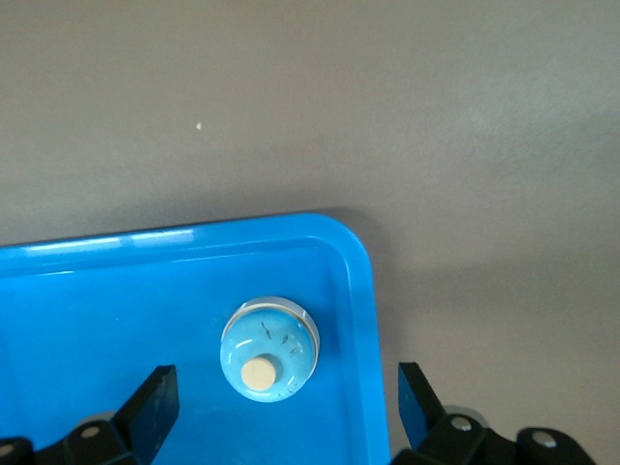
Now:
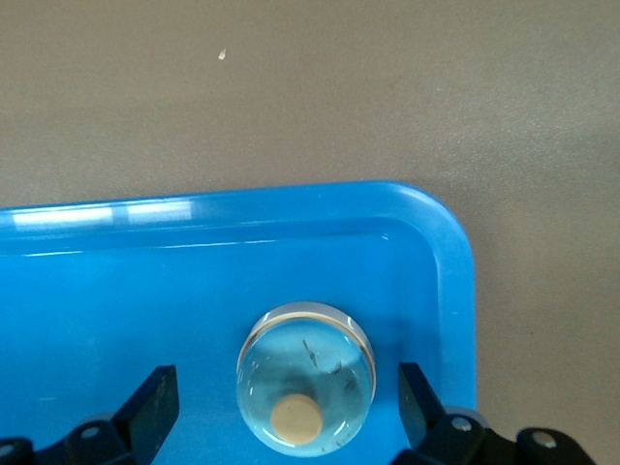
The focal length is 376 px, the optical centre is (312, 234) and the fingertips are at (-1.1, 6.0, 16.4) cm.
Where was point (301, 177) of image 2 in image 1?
[260, 210]
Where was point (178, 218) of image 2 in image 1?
[174, 243]
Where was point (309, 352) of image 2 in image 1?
[265, 330]
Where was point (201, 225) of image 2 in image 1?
[190, 247]
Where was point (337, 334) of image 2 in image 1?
[286, 317]
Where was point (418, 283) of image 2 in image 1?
[339, 280]
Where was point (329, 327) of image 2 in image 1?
[280, 313]
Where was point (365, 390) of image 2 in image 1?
[307, 354]
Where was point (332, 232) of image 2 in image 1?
[282, 247]
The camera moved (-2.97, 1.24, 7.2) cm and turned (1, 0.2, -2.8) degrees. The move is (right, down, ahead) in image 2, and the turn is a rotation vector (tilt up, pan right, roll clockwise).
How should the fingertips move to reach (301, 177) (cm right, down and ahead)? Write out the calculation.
Match in image 1: (260, 210)
Lens distortion: small
Corrected for the turn = (260, 210) rotated by (-1, -0.2, 2.8) degrees = (260, 214)
Disparity in x = 260 - 301 = -41 px
Pixels from centre = 260 - 312 = -52 px
Depth = (focal length * move right - pixels from centre * move ahead) / disparity = (376 * (-2.97) - (-52) * 7.2) / (-41) = (-1116.72 - (-374.4)) / (-41) = -742.32 / (-41) = 18.1 cm
Right of the camera = (x - centre x) * depth / focal length = (301 - 312) * 18.1 / 376 = -0.5 cm
Down from the camera = (y - centre y) * depth / focal length = (177 - 234) * 18.1 / 376 = -2.7 cm
From the fingertips = (right, down, depth) - fingertips = (-0.5, -2.7, 18.1) - (-1.1, 6.0, 16.4) = (0.6, -8.7, 1.7) cm
Would the fingertips close on that exact spot? no
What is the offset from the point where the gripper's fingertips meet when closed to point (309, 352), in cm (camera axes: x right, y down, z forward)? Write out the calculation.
Match in image 1: (265, 330)
Lens distortion: small
Corrected for the turn = (265, 330) rotated by (-1, -0.2, 2.8) degrees = (259, 335)
Disparity in x = 259 - 309 = -50 px
Pixels from centre = 259 - 312 = -53 px
Depth = (focal length * move right - pixels from centre * move ahead) / disparity = (376 * (-2.97) - (-53) * 7.2) / (-50) = (-1116.72 - (-381.6)) / (-50) = -735.12 / (-50) = 14.7 cm
Right of the camera = (x - centre x) * depth / focal length = (309 - 312) * 14.7 / 376 = -0.1 cm
Down from the camera = (y - centre y) * depth / focal length = (352 - 234) * 14.7 / 376 = 4.6 cm
From the fingertips = (right, down, depth) - fingertips = (-0.1, 4.6, 14.7) - (-1.1, 6.0, 16.4) = (1.0, -1.4, -1.7) cm
Would the fingertips close on that exact spot? maybe
